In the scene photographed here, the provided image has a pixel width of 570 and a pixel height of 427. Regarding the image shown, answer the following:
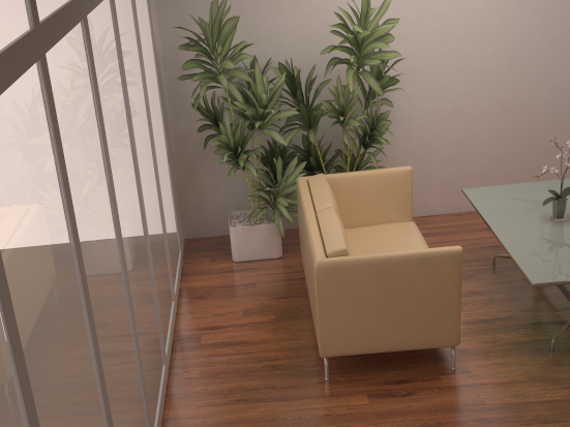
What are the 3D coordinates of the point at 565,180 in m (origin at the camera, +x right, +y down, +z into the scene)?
(2.09, -0.22, 7.27)

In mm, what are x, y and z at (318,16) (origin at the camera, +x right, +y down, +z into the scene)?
(252, -1582, 7854)

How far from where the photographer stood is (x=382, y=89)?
767 cm

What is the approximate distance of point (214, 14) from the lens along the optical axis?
7216mm

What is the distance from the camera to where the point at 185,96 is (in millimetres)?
7988

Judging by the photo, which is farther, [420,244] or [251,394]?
[420,244]

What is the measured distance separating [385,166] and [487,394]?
3.22 metres

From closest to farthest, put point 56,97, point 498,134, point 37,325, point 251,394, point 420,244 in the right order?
1. point 37,325
2. point 56,97
3. point 251,394
4. point 420,244
5. point 498,134

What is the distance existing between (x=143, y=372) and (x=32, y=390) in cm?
224

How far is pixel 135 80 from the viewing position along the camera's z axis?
19.0 feet

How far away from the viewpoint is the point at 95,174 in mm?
4017

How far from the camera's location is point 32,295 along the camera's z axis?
106 inches

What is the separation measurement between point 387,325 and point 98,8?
2485mm

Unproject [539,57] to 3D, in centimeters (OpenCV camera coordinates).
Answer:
(206, -124, 807)

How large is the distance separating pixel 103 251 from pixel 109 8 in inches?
62.1

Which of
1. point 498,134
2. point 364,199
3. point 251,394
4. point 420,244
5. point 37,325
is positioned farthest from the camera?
point 498,134

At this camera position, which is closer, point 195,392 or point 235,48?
point 195,392

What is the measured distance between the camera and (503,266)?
7234 millimetres

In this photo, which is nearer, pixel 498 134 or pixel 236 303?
pixel 236 303

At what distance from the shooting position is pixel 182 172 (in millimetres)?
8200

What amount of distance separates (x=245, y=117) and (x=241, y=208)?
879mm

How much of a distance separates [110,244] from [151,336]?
1257mm

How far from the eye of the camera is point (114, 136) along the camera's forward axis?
468cm
